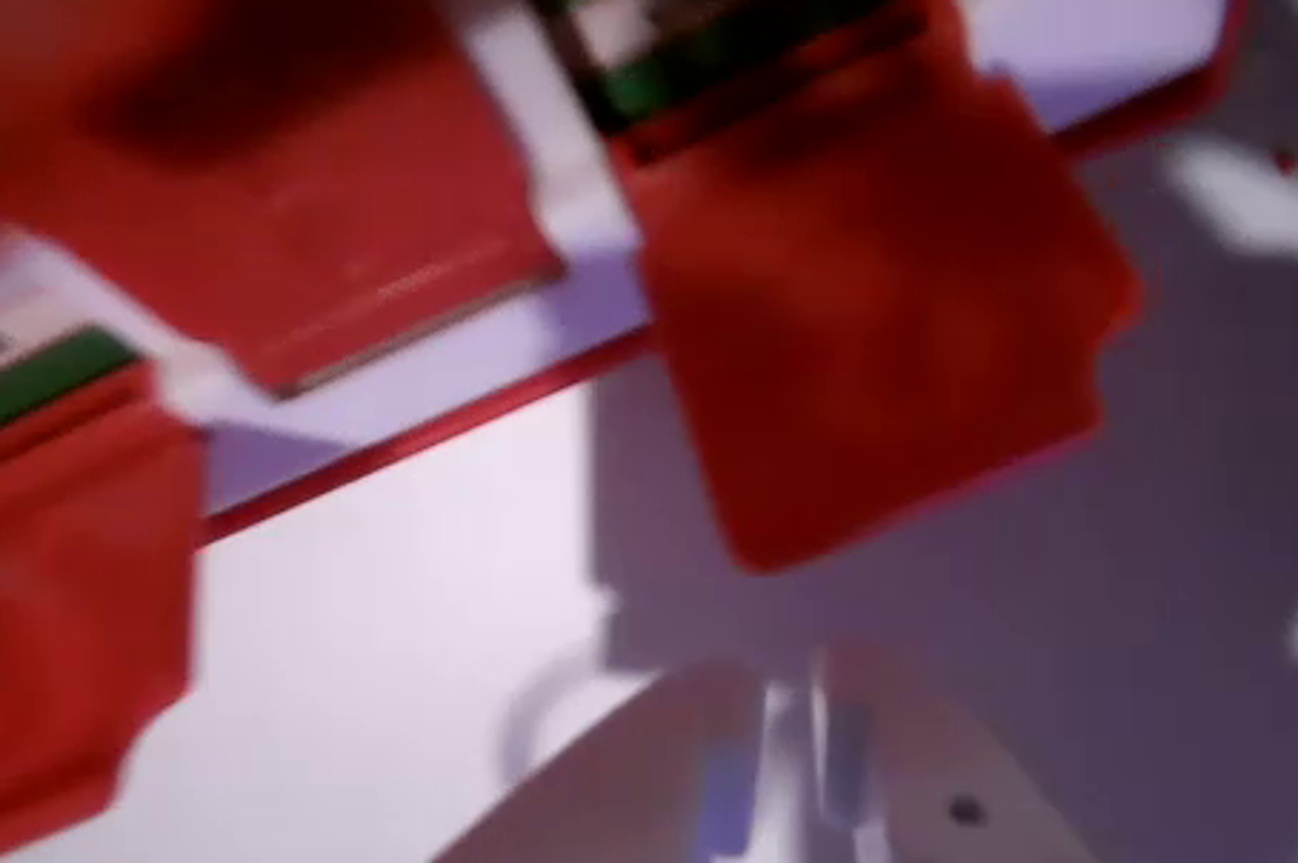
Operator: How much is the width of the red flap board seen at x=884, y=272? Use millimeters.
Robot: ~28 mm.
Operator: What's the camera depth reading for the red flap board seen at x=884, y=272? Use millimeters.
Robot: ~63 mm.
